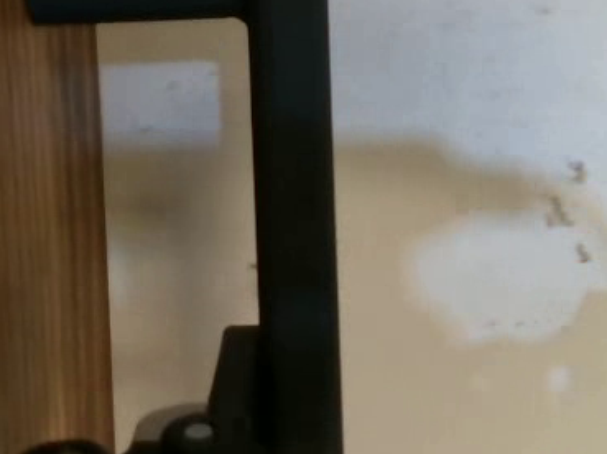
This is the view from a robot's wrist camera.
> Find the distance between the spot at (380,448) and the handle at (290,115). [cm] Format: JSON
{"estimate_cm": 11.0}
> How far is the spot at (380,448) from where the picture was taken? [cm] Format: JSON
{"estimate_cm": 25.7}
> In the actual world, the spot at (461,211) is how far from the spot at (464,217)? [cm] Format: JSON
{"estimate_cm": 0.2}
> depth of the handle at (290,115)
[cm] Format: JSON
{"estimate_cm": 18.0}
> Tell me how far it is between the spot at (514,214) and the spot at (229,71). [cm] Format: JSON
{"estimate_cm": 8.0}
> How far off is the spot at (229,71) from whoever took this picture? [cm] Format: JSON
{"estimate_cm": 24.9}
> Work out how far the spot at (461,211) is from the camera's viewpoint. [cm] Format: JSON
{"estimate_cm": 24.9}
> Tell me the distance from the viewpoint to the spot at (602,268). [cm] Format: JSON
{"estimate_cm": 24.9}
